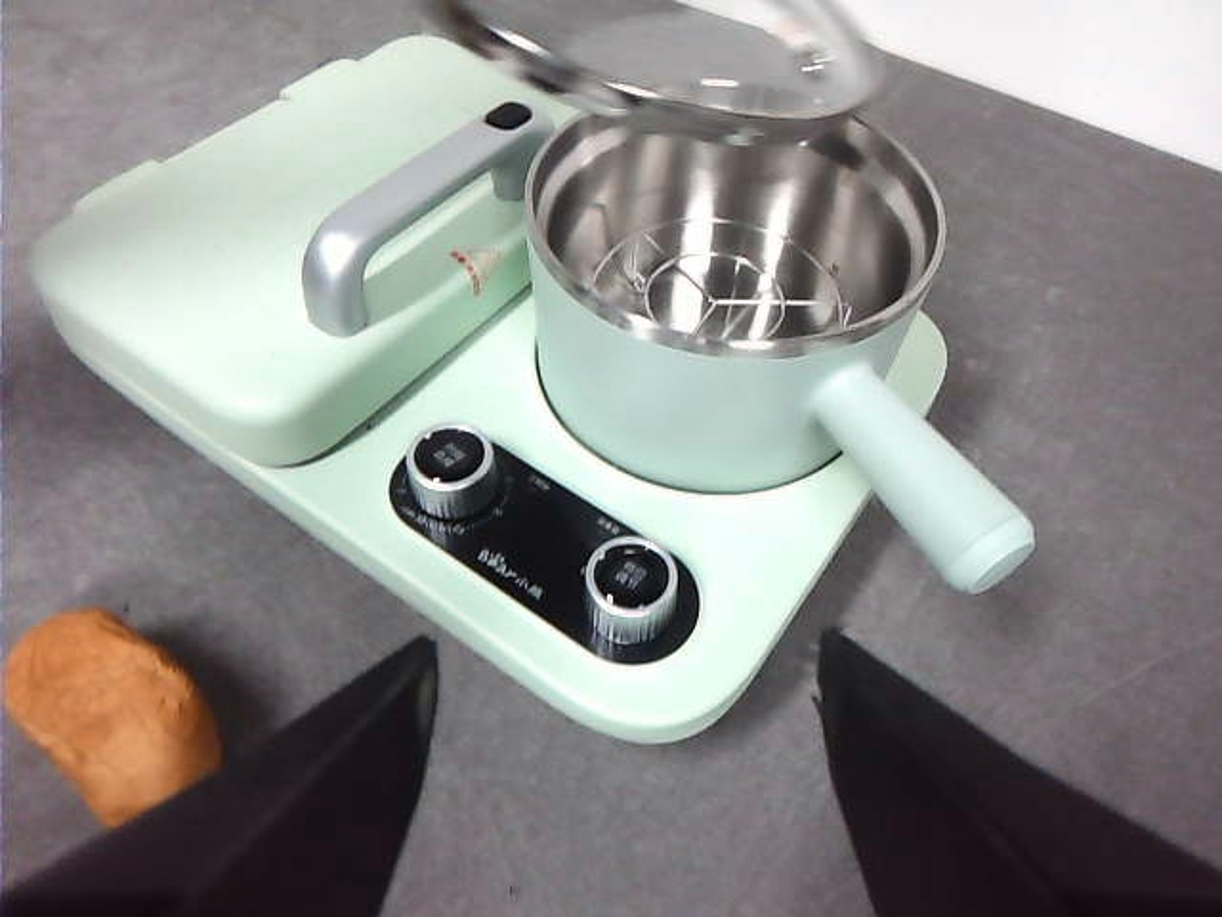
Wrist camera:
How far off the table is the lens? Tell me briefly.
The lens's height over the table is 34.2 centimetres.
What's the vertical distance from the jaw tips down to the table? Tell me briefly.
To bring its tips level with the table, the hand must descend 22.5 centimetres.
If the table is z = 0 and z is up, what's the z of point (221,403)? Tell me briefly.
Relative to the table, the height of point (221,403) is 8.4 centimetres.
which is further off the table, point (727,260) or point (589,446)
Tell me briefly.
Of point (727,260) and point (589,446), point (727,260) is higher.
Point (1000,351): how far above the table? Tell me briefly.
Point (1000,351) is 0.0 centimetres above the table.
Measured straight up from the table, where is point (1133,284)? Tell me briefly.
Point (1133,284) is 0.0 centimetres above the table.
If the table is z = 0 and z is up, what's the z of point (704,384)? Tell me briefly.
Point (704,384) is 12.0 centimetres above the table.
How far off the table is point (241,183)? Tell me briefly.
Measured up from the table, point (241,183) is at 8.7 centimetres.
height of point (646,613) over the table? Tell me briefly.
Relative to the table, the height of point (646,613) is 7.1 centimetres.
